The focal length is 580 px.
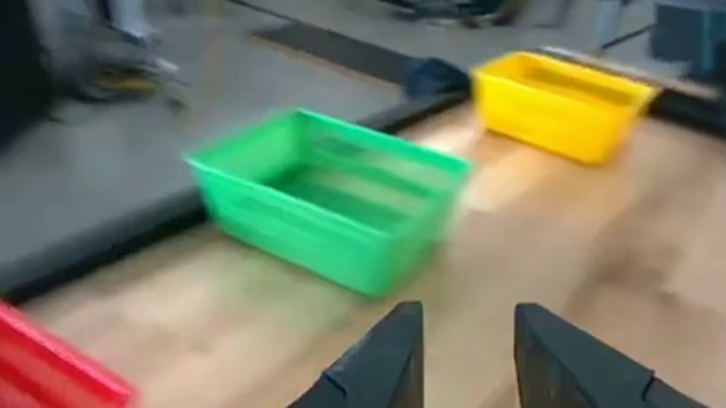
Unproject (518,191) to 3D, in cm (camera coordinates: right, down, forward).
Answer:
(12.9, -1.0, 47.2)

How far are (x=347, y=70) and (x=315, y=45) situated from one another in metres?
0.440

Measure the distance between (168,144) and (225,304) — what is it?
2157 mm

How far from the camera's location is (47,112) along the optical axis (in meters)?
2.490

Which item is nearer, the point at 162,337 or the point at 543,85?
the point at 162,337

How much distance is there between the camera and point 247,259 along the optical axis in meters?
0.377

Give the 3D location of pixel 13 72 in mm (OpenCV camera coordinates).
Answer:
(-1276, -478, 2272)

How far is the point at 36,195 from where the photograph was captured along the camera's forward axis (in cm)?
200.5

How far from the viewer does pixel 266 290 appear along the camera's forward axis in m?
0.353

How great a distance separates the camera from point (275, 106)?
9.040 feet

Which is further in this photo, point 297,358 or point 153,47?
point 153,47

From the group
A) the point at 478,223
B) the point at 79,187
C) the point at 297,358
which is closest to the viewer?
the point at 297,358

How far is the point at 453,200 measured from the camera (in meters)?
0.380

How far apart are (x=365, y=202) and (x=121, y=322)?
181 millimetres

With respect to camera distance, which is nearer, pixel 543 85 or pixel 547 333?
pixel 547 333

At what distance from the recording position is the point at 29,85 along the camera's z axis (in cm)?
237.4

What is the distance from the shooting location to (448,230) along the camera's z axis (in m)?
0.416

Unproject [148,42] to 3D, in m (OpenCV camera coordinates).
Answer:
(-1.123, -0.849, 3.215)

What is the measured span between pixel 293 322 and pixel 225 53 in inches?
127.24

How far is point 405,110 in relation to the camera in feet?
1.873

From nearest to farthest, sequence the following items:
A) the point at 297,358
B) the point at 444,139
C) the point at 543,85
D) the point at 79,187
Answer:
the point at 297,358, the point at 444,139, the point at 543,85, the point at 79,187

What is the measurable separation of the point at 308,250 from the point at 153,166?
2.000m

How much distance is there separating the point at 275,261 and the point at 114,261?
0.096 metres
